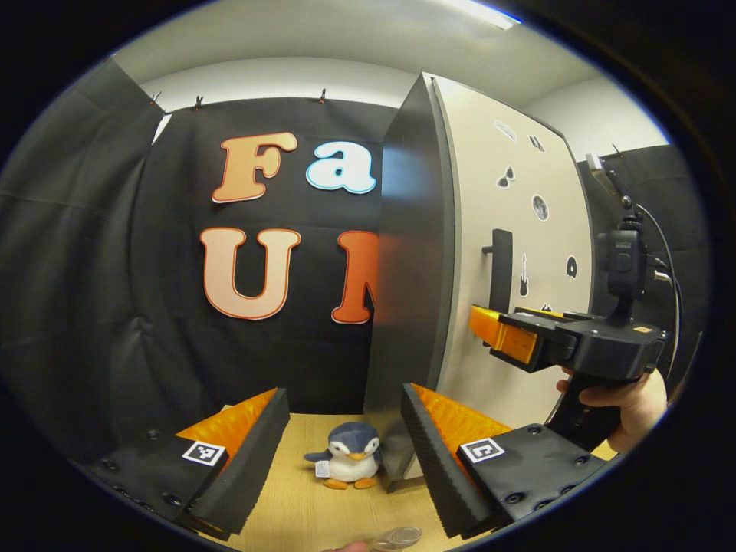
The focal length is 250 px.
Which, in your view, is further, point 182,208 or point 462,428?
point 182,208

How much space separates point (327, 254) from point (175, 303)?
1.721ft

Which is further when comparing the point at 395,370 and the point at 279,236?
the point at 279,236

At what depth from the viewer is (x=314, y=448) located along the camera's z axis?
19.75 inches

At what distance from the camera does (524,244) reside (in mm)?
292

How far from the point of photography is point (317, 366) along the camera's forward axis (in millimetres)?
685

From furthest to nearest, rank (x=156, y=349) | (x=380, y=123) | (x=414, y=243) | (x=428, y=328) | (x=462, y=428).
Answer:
(x=380, y=123)
(x=156, y=349)
(x=414, y=243)
(x=428, y=328)
(x=462, y=428)

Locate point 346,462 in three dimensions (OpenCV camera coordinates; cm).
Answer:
(-2.7, 41.8, 35.0)

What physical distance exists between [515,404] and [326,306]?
1.830 ft

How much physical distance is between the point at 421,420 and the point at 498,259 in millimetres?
209

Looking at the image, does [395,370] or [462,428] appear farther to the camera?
[395,370]

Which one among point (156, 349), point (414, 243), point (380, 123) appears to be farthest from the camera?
point (380, 123)

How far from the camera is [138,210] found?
50.2cm

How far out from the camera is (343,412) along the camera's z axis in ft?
2.32

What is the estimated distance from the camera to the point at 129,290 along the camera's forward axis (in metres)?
0.48

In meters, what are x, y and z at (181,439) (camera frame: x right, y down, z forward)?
(-0.074, 0.078, 0.056)

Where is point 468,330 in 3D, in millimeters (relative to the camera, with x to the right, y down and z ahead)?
(125, 74, 277)

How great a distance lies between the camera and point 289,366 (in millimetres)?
669

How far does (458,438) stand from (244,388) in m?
0.78

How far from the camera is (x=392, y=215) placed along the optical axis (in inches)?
20.38

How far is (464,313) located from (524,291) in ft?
0.36

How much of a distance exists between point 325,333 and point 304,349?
0.09 m

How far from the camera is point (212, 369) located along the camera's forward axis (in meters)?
0.62
